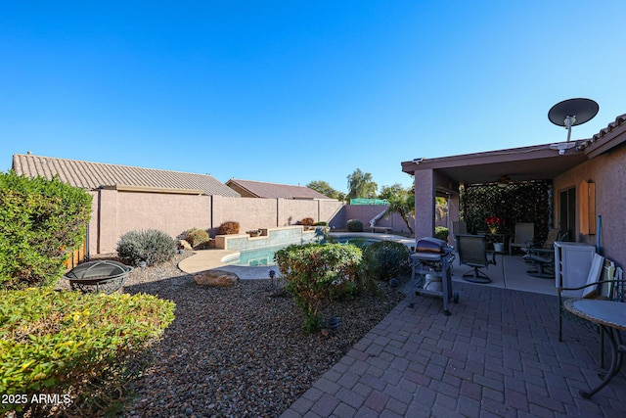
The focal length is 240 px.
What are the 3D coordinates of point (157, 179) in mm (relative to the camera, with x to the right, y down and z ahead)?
(-9915, -1877, 15492)

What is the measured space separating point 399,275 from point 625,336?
332 centimetres

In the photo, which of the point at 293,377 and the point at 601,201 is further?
the point at 601,201

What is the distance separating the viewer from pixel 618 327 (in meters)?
1.98

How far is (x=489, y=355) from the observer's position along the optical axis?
9.21 ft

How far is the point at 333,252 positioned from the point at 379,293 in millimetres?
1843

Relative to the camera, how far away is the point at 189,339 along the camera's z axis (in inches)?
124

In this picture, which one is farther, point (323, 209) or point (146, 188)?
point (323, 209)

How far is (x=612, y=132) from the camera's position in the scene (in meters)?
3.42

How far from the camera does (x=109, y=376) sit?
5.08 ft

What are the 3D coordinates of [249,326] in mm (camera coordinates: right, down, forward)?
(-907, 1687, 3482)

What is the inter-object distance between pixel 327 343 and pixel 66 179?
14.5 m

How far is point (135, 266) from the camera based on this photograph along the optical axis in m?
7.12

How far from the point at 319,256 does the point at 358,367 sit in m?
1.27

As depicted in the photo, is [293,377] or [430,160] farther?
[430,160]

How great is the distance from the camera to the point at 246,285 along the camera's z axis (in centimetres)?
543

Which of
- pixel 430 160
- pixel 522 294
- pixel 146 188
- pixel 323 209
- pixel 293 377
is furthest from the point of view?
pixel 323 209

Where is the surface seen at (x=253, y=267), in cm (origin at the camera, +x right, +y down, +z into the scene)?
(-172, 170, 702)

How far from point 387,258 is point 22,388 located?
218 inches

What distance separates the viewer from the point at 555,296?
181 inches

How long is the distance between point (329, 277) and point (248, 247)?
974 centimetres

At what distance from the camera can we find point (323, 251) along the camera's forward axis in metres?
3.19

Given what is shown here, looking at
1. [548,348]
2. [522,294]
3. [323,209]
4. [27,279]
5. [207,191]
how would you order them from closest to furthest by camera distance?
1. [548,348]
2. [27,279]
3. [522,294]
4. [207,191]
5. [323,209]
